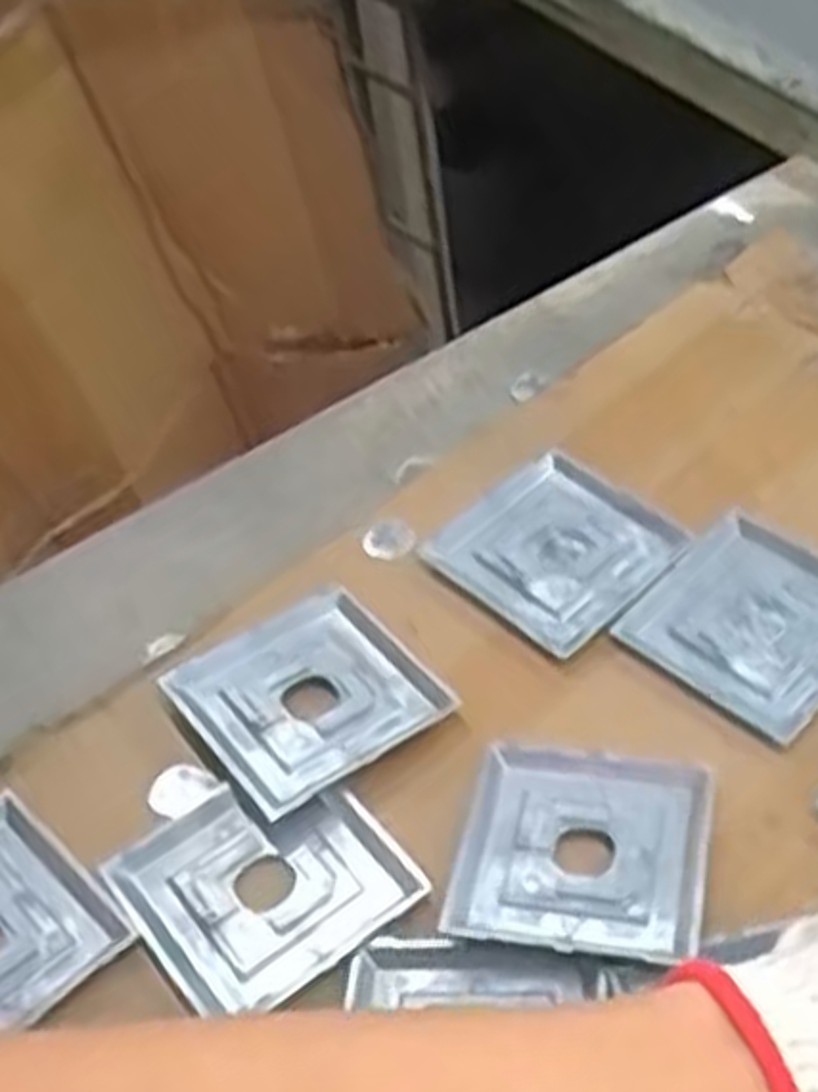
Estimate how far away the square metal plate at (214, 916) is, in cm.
53.6
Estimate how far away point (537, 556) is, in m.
0.638
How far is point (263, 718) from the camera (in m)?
0.585
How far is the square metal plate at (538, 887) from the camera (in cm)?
53.1
